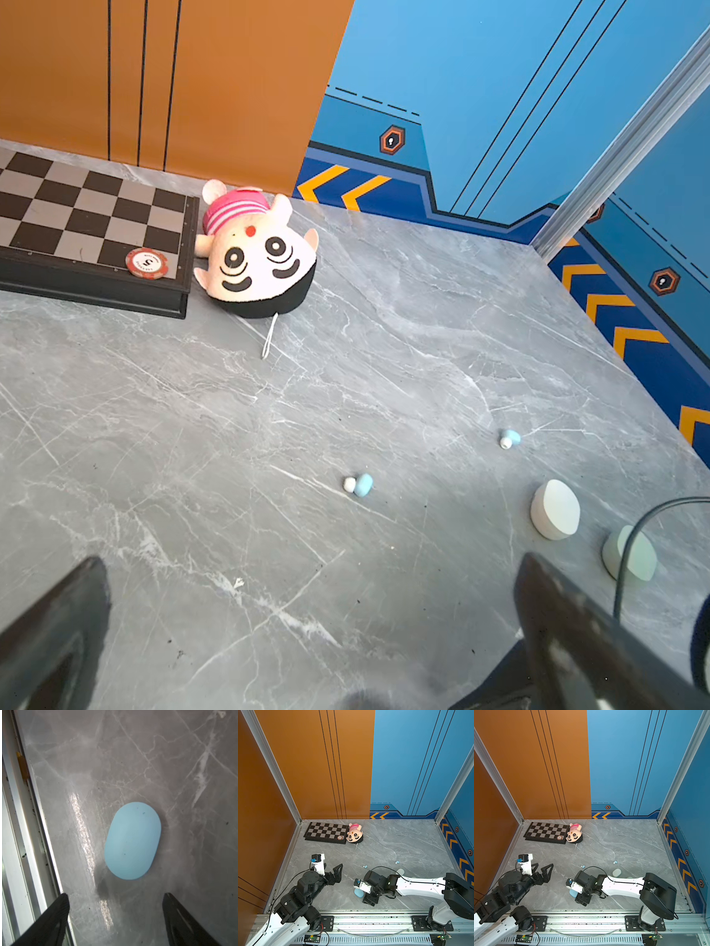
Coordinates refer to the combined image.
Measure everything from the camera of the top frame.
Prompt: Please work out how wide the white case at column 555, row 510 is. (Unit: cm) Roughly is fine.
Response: 5 centimeters, roughly.

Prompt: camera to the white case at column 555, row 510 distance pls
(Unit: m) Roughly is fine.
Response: That's 0.42 meters.

